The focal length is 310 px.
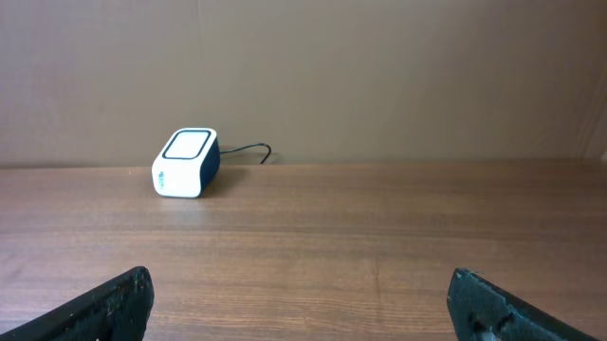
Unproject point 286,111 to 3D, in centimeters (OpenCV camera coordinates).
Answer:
(-2.7, -11.5, 60.9)

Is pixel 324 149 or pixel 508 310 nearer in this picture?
pixel 508 310

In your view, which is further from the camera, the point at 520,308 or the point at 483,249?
the point at 483,249

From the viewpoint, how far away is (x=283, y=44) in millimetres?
554

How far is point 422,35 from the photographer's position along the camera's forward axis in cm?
53.3

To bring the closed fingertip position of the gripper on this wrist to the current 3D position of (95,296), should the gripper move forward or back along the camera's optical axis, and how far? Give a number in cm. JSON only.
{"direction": "back", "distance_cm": 2.4}

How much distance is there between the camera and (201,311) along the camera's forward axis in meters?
0.314

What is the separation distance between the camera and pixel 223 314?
30.8 cm

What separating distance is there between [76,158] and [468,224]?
2.594ft

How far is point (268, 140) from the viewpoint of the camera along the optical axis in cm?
63.8

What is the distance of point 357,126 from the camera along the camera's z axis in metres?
0.611

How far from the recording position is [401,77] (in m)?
0.565

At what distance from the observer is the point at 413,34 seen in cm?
53.3

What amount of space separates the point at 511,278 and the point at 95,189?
67.2 cm

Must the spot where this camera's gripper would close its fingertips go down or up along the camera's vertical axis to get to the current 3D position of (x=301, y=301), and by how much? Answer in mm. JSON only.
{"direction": "down", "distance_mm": 103}

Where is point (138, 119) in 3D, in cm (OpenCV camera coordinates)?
(-33.7, -10.3, 63.8)

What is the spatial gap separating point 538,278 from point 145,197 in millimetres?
576

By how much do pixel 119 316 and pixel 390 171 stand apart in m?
0.553

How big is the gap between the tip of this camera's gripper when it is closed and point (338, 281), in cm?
26.6

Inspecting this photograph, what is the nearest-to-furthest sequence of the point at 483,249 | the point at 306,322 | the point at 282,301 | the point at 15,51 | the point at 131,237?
the point at 306,322 < the point at 282,301 < the point at 483,249 < the point at 131,237 < the point at 15,51

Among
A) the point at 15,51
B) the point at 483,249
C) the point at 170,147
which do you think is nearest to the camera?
the point at 483,249

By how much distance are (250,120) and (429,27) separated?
366 mm

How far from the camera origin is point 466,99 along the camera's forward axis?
57.5 cm

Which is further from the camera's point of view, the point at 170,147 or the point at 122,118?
the point at 122,118

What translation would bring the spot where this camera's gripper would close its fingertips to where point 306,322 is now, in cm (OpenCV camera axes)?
(0.6, 11.4, 20.2)

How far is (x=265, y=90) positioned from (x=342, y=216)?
291 millimetres

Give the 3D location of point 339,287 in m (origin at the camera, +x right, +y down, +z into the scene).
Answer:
(0.042, 0.129, 0.335)
